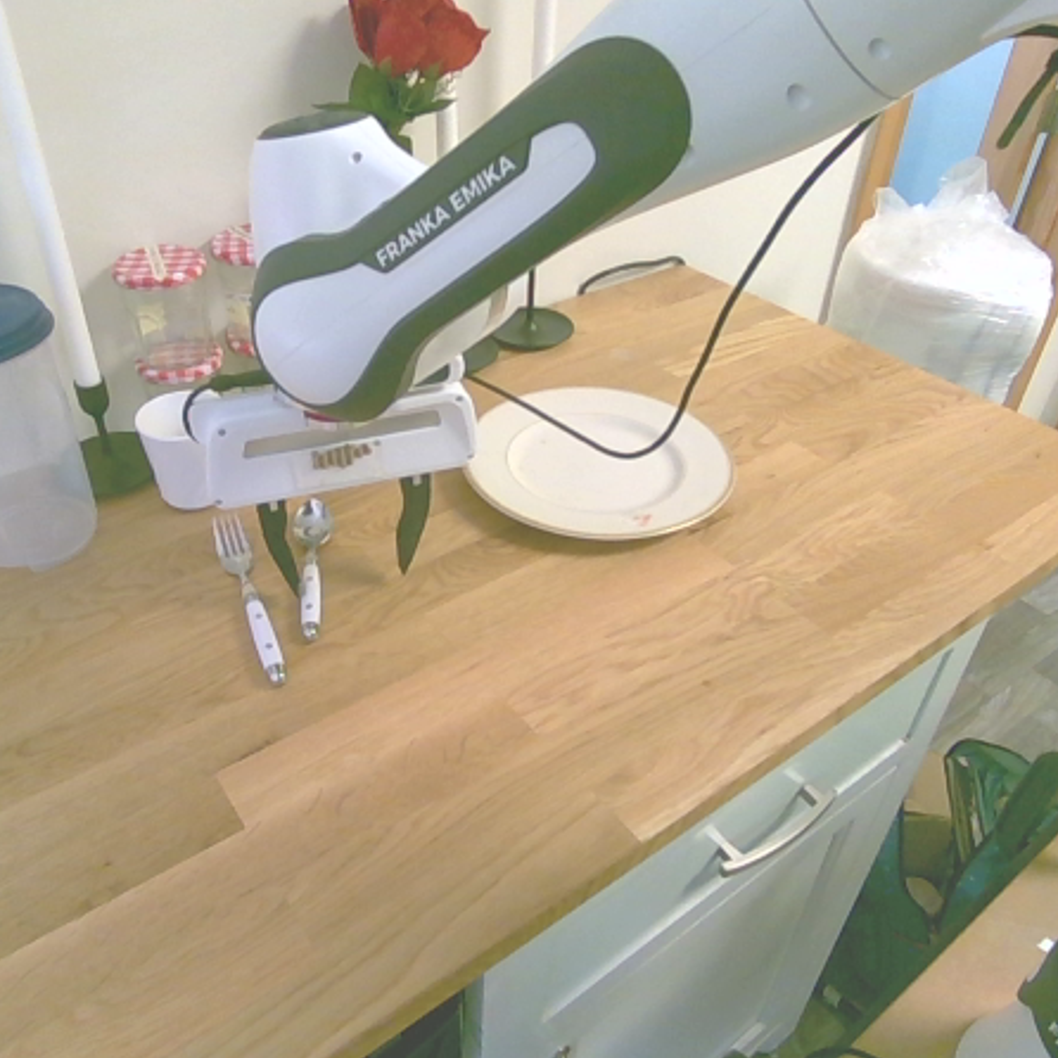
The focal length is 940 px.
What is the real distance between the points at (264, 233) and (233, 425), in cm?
13.2
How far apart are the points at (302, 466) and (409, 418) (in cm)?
8.3
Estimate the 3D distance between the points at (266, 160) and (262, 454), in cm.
19.7
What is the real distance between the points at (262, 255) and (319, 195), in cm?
5.9
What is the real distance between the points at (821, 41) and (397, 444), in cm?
39.3
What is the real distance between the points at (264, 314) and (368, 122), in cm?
15.2
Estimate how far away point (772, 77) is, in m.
0.352
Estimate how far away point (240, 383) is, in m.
0.629
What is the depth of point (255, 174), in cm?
55.4
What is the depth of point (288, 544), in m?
0.704
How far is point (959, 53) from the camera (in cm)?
34.3
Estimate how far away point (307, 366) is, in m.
0.468
